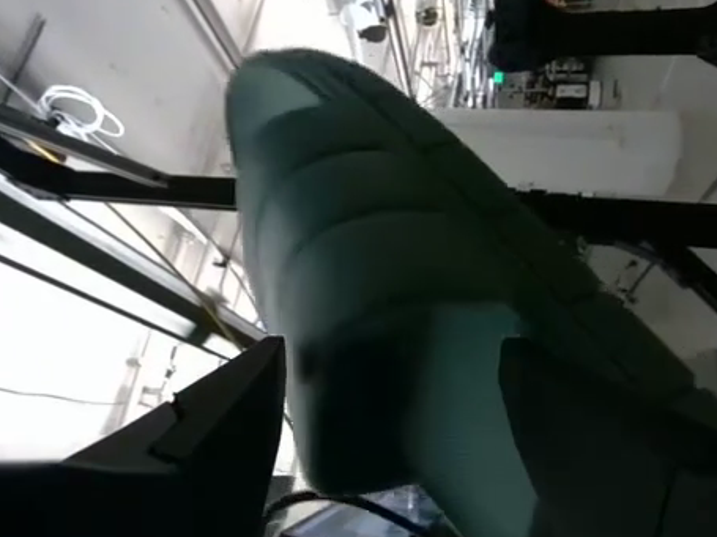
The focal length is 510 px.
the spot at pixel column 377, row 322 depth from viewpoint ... 4.1 in.
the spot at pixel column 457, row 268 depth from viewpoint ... 4.2 in.
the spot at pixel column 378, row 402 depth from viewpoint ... 4.4 in.
